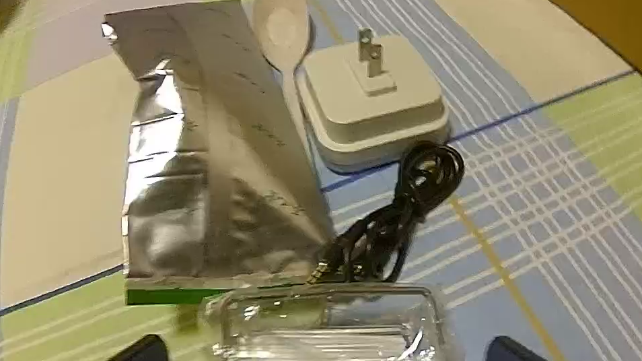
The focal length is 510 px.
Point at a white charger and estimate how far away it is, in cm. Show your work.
Pixel: (369, 95)
Edges: (308, 121), (434, 74)
Size in pixels = √((434 - 308)² + (121 - 74)²) = 134 px
True size ≈ 6.2 cm
Depth = focal length · true size / size in pixels = 510 · 6.2 / 134 = 23.6 cm
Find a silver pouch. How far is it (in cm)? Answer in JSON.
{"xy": [223, 199], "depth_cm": 18.0}
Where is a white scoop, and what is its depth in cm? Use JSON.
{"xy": [279, 10], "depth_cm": 28.6}
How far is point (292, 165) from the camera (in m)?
0.205
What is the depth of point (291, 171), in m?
0.204
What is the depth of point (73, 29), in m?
0.331
